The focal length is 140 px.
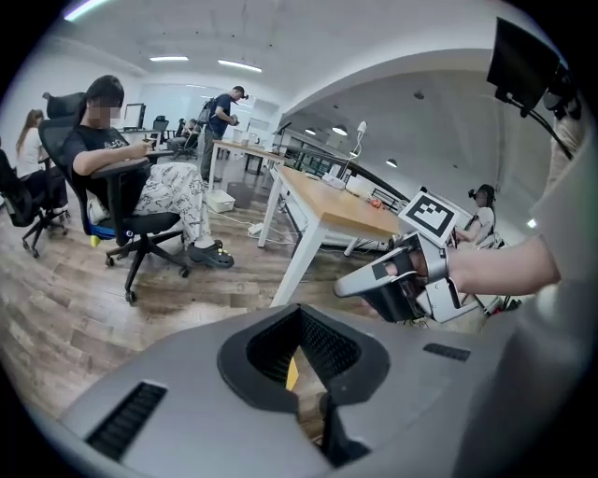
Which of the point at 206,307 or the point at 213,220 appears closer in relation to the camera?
the point at 206,307

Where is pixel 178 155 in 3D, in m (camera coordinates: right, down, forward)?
(-3.145, -2.125, 2.799)

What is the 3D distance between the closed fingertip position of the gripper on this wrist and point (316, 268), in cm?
125.8

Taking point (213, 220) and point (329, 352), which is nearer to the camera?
point (329, 352)

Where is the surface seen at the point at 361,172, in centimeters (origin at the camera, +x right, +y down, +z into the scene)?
(66.5, -65.1, 131.7)

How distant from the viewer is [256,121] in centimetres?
415.6

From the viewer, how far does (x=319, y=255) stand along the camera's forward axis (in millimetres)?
1524

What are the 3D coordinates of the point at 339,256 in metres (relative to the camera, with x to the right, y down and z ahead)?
(0.518, 0.261, 1.657)

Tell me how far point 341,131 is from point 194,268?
516.1 centimetres

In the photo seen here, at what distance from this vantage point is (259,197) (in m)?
2.26

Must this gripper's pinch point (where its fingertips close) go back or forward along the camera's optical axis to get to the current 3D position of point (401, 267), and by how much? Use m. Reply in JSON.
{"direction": "forward", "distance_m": 0.033}

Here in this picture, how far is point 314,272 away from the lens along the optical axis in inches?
50.28

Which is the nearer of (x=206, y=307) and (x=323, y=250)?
(x=206, y=307)

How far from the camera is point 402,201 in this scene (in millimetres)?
1608

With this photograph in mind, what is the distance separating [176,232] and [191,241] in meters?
0.43

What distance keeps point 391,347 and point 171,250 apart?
1292 millimetres

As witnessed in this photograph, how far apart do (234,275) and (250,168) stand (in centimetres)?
382.6

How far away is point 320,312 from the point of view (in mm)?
94

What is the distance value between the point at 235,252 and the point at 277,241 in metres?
0.46

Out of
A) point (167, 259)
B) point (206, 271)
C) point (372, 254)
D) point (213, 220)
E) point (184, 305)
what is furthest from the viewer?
point (372, 254)

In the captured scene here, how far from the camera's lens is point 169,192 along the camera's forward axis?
519 millimetres

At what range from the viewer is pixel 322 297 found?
3.472 feet

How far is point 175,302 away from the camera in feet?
2.00

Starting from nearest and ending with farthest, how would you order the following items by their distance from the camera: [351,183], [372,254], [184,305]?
1. [184,305]
2. [351,183]
3. [372,254]

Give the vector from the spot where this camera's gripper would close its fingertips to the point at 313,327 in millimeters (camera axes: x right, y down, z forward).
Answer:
(3, 7, -28)

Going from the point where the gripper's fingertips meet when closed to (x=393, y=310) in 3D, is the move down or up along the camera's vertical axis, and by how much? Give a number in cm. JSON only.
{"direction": "down", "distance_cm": 4.6}

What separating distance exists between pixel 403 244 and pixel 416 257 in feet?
0.08
